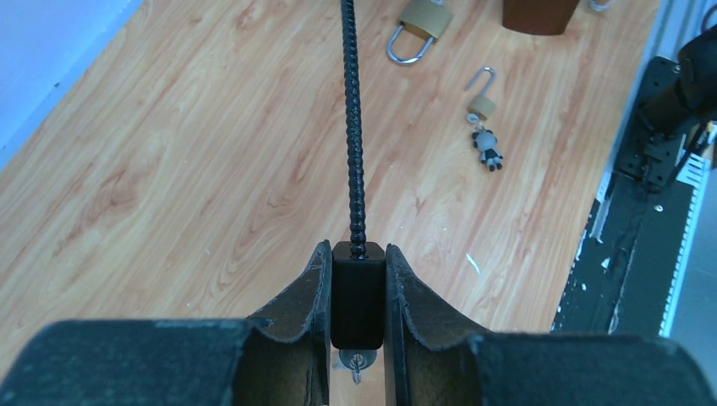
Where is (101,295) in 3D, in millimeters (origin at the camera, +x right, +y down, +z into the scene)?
(-312, 106, 429)

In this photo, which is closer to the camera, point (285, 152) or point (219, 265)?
point (219, 265)

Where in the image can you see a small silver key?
(357, 363)

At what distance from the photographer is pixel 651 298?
1.447ft

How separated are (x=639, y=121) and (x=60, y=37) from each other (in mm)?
805

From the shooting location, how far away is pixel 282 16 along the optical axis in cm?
54.3

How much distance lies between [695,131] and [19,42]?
90.6 cm

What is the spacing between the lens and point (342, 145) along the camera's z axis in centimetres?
49.1

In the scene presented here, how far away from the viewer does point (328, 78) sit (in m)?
0.517

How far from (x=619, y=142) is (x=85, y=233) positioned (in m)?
0.710

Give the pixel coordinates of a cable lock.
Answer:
(357, 292)

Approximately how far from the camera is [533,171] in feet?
1.593

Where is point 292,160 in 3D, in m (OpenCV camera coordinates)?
(-0.095, -0.061, 0.481)

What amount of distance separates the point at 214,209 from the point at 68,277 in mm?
187

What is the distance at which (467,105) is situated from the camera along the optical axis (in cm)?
51.0

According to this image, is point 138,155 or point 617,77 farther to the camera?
point 617,77

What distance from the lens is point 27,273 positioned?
43.3 cm

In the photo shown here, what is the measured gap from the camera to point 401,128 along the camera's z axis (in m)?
0.498

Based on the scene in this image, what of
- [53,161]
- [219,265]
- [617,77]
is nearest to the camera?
[219,265]
